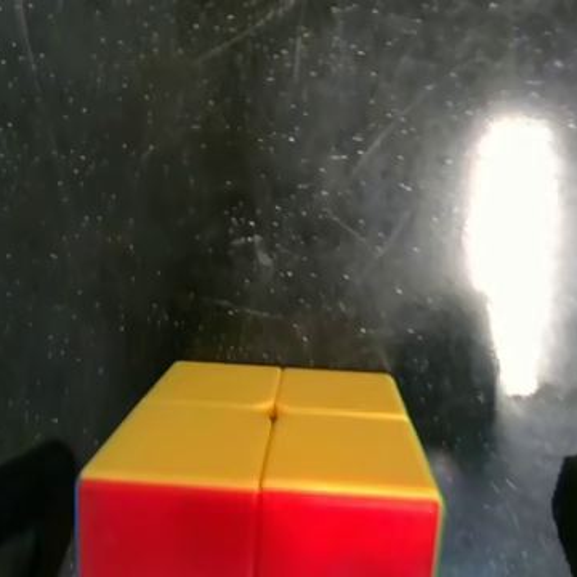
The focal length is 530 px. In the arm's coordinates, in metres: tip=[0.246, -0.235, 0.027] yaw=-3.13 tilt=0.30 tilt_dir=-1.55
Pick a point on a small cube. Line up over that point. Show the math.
Small cube: pixel (169, 483)
Where the gripper would land: (325, 454)
Offset right in the image ~ -0.021 m
Offset up in the image ~ 0.009 m, ignoring height (the point only appears below the landing spot because of the viewpoint)
Image right, in the arm's axes = (cos(yaw), sin(yaw)) = (cos(-3.13), sin(-3.13)) = (-1.000, -0.012)
Image up, in the arm's axes = (-sin(yaw), cos(yaw)) = (0.012, -1.000)
Move = offset right * image right + offset up * image up = -0.021 * (-1.000, -0.012) + 0.009 * (0.012, -1.000) = (0.021, -0.009) m
Goal = tip + move = (0.246, -0.235) + (0.021, -0.009) = (0.267, -0.244) m
Length of the move = sqrt(0.021**2 + (-0.009)**2) = 0.023 m
Lined up before moving (within 0.02 m)? 0.023 >= 0.02, so no
